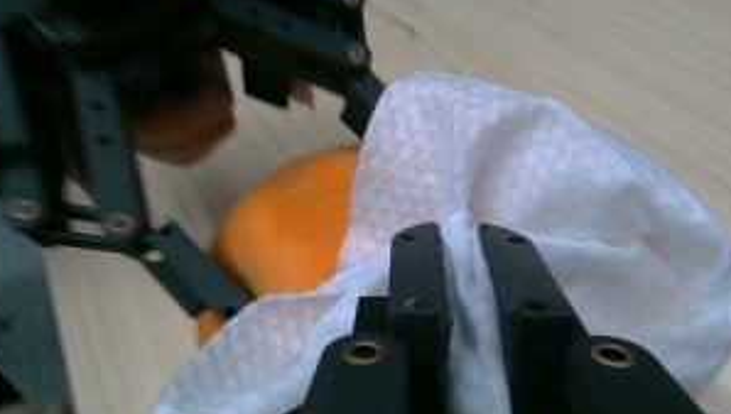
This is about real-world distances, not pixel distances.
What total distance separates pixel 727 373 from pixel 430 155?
0.471 feet

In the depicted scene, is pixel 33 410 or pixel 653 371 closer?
pixel 653 371

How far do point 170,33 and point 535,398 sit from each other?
0.14m

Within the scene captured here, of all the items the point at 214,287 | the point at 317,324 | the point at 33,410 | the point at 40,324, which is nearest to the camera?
the point at 317,324

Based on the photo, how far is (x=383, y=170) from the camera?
12.0 centimetres

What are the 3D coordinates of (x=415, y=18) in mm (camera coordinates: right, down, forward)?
(37, -134, 382)

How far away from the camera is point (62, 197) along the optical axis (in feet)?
0.47

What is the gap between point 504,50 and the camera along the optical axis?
0.33m

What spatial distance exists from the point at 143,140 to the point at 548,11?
0.913ft

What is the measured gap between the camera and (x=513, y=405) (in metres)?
0.07

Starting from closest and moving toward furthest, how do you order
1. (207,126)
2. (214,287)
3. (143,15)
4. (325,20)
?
(214,287) < (143,15) < (325,20) < (207,126)

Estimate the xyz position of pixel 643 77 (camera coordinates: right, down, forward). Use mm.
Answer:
(154, -72, 287)

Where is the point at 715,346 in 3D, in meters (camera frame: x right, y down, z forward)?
(0.070, 0.028, 0.100)

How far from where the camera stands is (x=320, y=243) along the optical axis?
12.0 cm

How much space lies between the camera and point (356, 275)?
0.348 feet

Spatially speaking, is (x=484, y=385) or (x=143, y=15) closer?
(x=484, y=385)

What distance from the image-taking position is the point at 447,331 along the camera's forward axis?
7.6 centimetres

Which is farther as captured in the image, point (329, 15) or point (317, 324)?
point (329, 15)

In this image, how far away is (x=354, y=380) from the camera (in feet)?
0.20

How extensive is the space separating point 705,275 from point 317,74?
124 millimetres

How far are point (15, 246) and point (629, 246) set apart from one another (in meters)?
1.59

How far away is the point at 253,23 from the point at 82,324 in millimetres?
181

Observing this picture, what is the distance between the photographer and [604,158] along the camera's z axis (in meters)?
0.11
